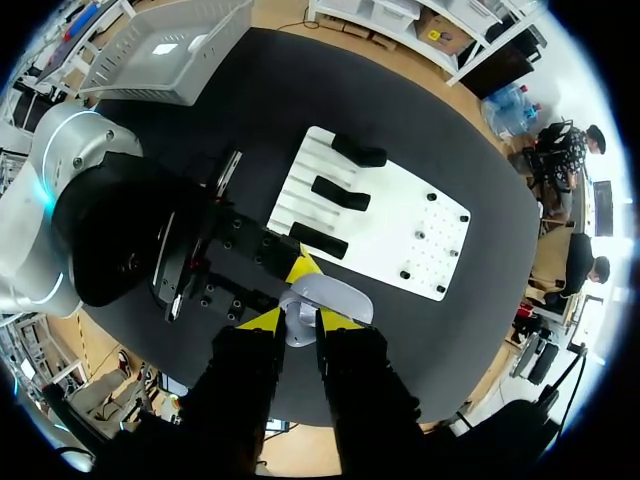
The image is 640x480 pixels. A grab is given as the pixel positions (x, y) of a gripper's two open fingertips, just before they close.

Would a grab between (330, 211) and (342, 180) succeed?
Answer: Yes

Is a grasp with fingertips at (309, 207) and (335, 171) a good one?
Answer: Yes

